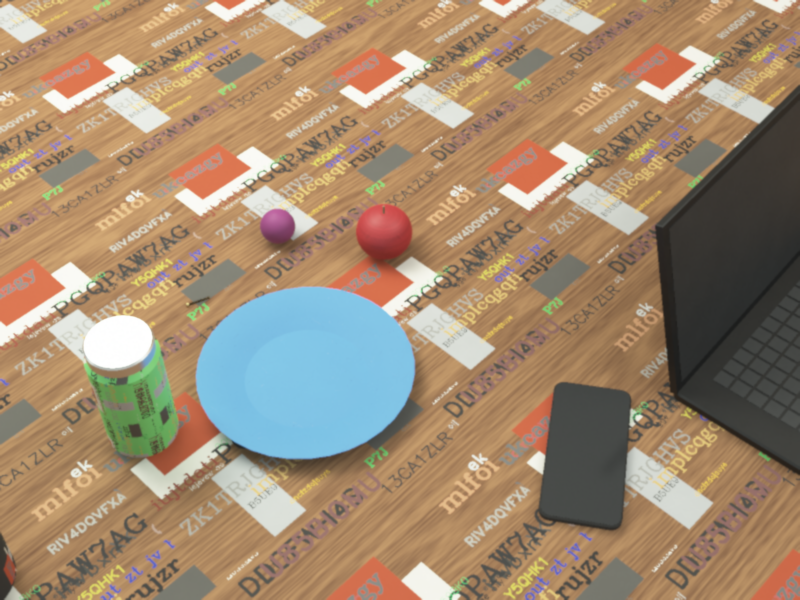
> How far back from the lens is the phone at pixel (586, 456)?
About 112.5 cm
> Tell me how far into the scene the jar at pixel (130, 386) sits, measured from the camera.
About 104.9 cm
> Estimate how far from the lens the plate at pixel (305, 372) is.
About 120.0 cm
